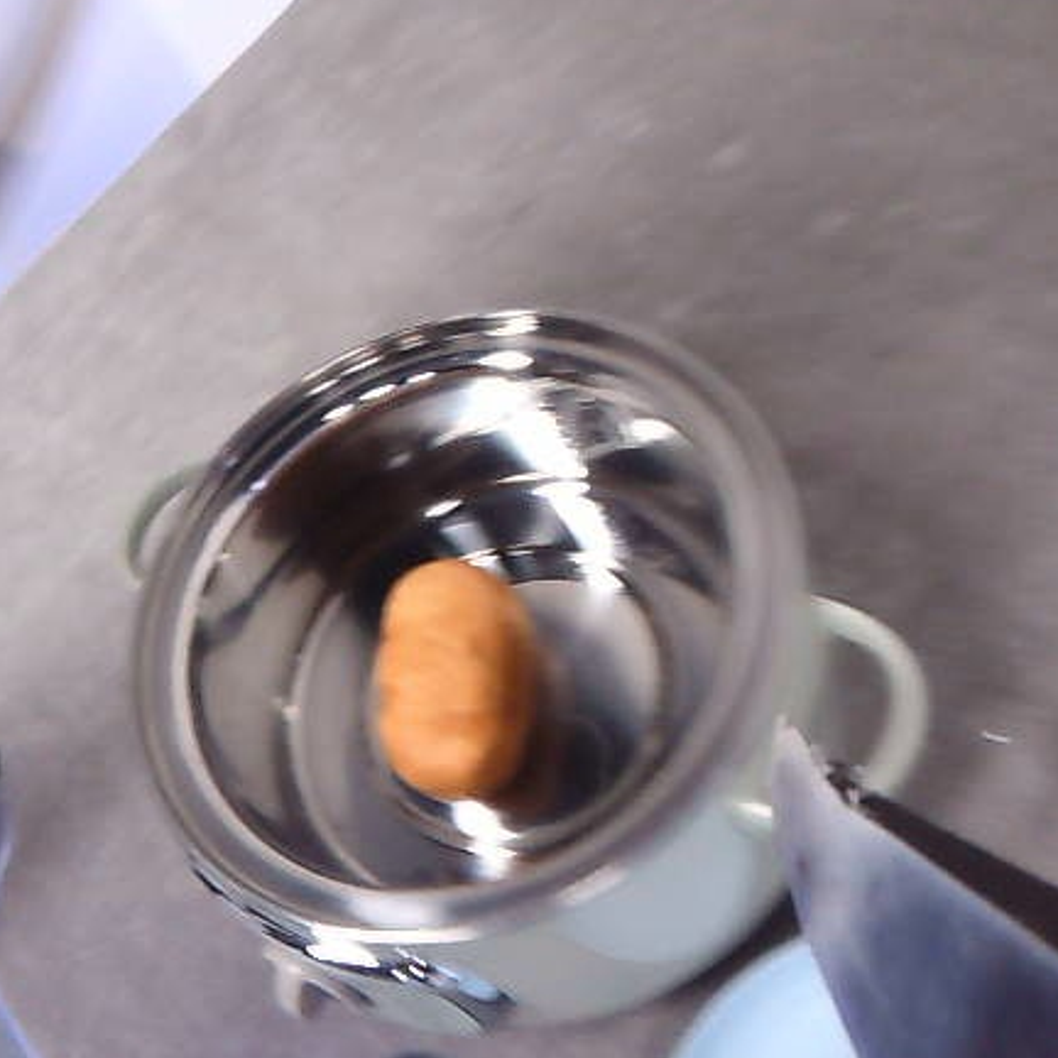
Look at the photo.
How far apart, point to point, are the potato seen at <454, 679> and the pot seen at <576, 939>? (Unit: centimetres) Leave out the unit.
10

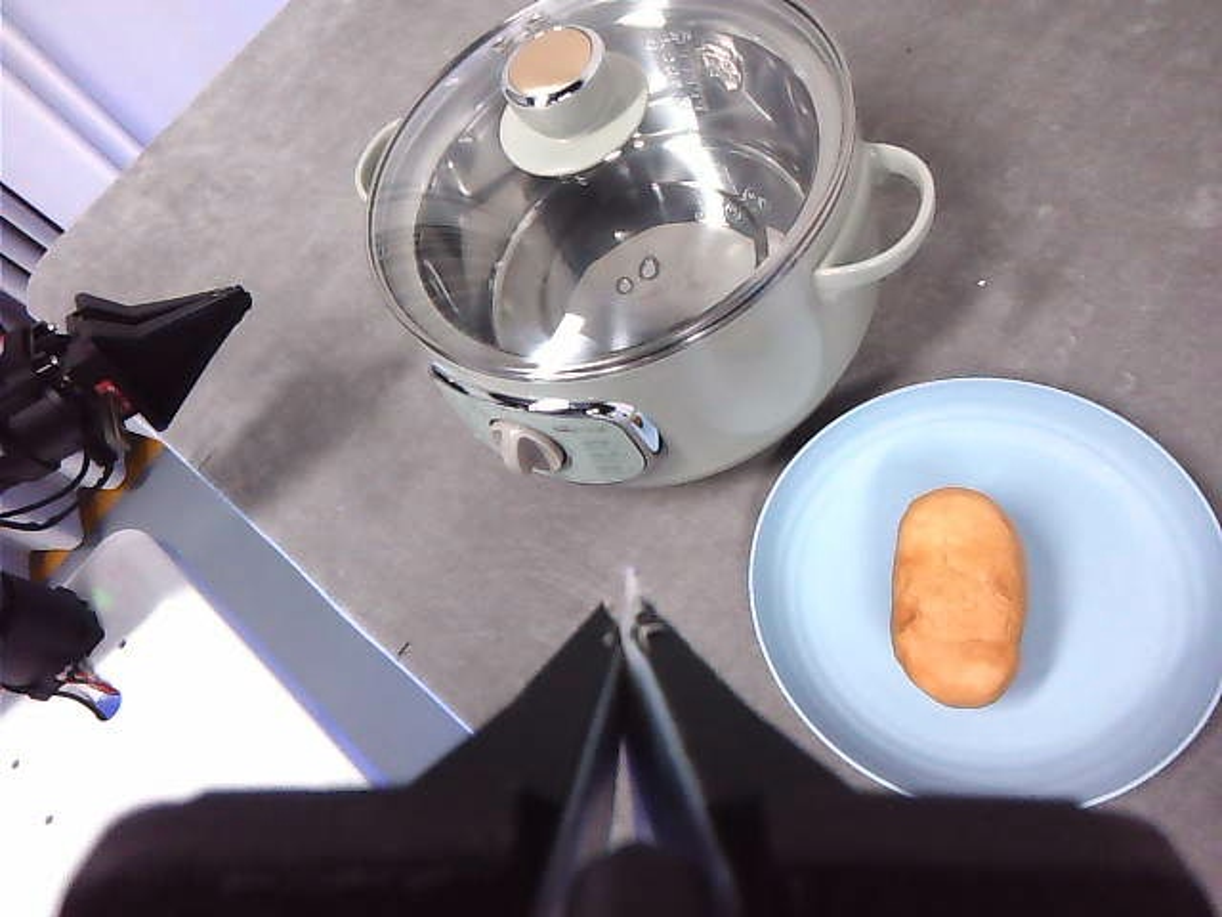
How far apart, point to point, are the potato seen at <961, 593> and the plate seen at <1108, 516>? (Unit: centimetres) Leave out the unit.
10

